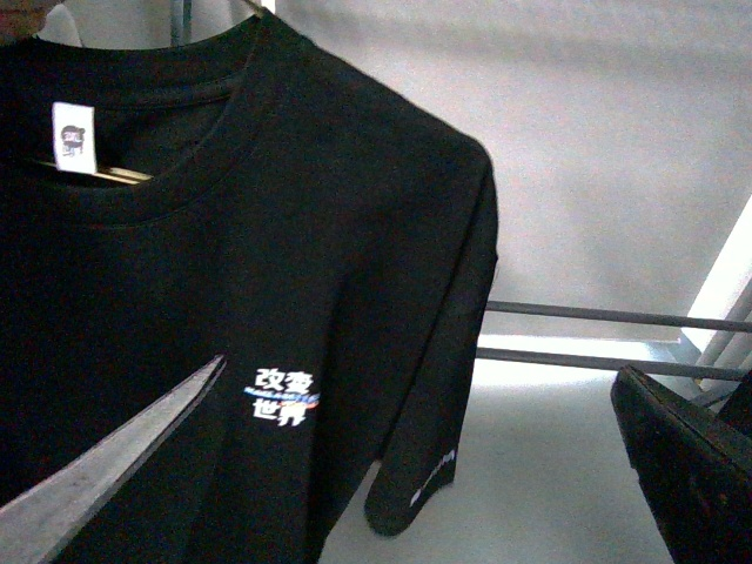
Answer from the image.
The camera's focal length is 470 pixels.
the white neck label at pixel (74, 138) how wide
~0.020 meters
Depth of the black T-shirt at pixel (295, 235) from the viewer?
~0.252 meters
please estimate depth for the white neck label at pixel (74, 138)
~0.230 meters
